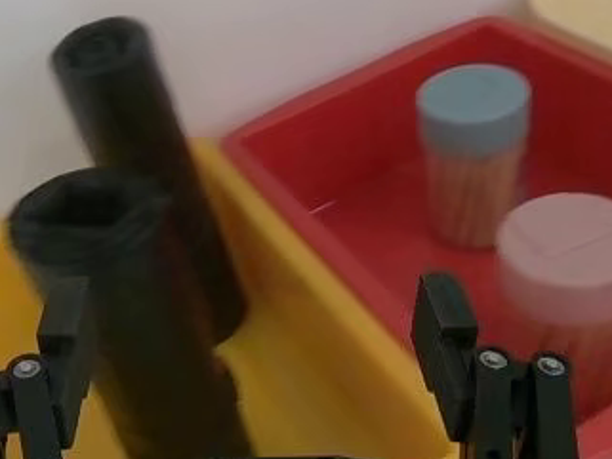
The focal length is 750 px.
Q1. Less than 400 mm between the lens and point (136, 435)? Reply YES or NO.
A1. YES

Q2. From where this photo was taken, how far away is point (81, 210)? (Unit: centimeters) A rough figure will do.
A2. 22 cm

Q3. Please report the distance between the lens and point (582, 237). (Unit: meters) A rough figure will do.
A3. 0.28 m

